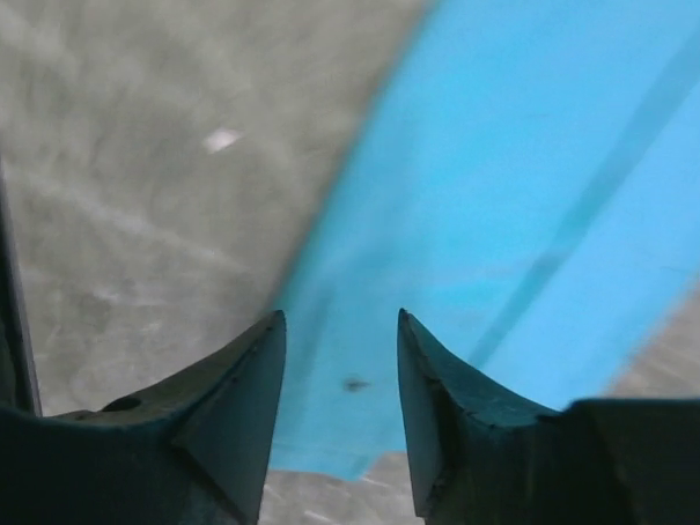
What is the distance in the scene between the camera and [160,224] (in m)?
0.18

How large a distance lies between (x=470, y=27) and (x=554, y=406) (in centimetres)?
23.5

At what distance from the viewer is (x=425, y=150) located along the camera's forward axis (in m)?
0.18

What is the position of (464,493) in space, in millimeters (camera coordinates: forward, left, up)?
(62, -16, -32)

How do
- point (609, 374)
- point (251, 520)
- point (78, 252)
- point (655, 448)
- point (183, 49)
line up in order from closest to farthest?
point (655, 448) < point (251, 520) < point (183, 49) < point (78, 252) < point (609, 374)

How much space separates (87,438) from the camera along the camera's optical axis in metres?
0.04

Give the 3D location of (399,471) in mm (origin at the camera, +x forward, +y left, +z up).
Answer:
(288, -32, -133)

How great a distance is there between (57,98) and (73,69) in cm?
1.1

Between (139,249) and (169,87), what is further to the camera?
(139,249)

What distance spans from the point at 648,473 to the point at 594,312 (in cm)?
25.2

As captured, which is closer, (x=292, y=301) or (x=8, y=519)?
(x=8, y=519)

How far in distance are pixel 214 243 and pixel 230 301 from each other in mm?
29

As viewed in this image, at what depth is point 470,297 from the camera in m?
0.23

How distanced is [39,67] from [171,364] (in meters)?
0.13

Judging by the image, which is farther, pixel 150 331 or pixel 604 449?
pixel 150 331

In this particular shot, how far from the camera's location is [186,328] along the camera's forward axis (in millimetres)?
202

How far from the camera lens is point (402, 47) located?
0.16 meters

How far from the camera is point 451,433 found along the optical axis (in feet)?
0.21

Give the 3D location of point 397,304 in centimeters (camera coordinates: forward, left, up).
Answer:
(22.0, -2.3, -2.0)

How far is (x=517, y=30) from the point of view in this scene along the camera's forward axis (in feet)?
0.54

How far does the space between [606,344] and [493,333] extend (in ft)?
0.27

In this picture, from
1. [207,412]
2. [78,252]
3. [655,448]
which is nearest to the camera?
[655,448]

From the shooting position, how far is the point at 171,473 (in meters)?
0.06
